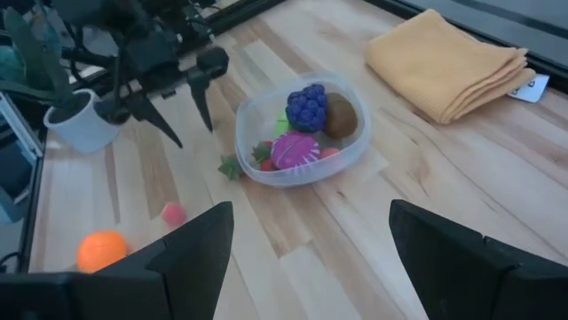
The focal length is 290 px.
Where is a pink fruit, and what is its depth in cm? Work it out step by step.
Pixel: (295, 152)
Opposite edges: (271, 154), (318, 143)
Size in pixels = √((318 - 271)² + (154 - 143)²) = 48 px
True size ≈ 5.7 cm
Depth = focal length · true size / size in pixels = 290 · 5.7 / 48 = 34.4 cm
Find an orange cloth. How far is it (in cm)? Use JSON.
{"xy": [446, 70], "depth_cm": 38.8}
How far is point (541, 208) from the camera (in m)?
0.28
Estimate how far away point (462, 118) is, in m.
0.37
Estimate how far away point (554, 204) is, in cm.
28.3
